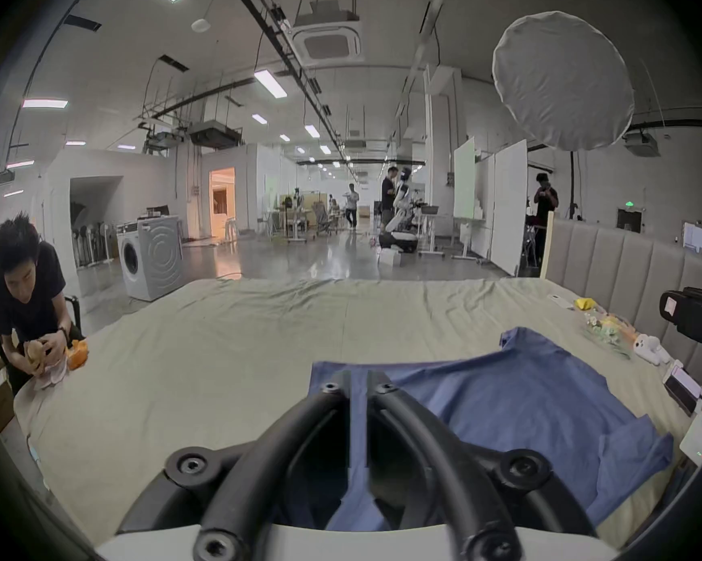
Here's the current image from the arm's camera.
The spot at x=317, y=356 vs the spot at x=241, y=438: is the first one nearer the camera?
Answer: No
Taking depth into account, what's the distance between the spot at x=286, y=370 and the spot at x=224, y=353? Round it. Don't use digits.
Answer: Eighteen centimetres
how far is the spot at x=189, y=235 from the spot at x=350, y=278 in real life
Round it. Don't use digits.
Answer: Six hundred thirteen centimetres
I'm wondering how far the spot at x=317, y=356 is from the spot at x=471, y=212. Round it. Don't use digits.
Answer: Three hundred eighty-three centimetres
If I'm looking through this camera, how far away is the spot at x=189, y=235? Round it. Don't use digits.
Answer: Five hundred ninety-nine centimetres
